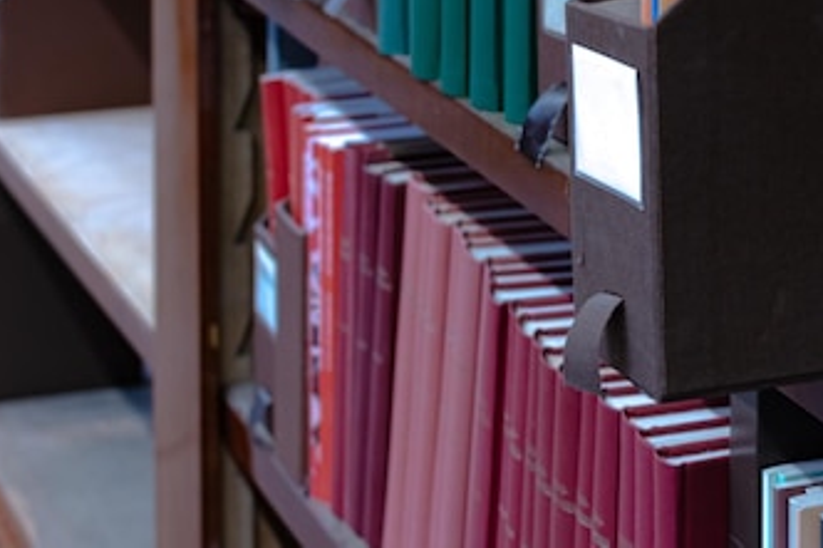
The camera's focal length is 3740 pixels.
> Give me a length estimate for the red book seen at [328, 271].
~0.25 m
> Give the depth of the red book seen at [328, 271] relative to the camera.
~2.44 m
